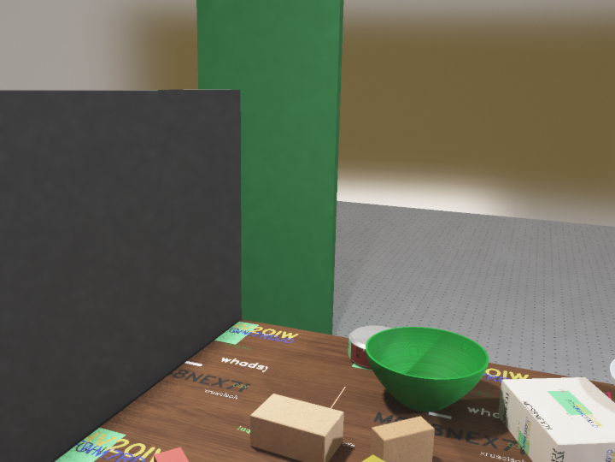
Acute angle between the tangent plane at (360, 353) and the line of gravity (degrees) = 0
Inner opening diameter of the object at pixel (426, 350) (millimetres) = 147
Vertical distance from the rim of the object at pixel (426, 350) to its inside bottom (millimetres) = 64
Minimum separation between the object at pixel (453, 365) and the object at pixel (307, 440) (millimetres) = 75
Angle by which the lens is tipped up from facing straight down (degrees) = 76
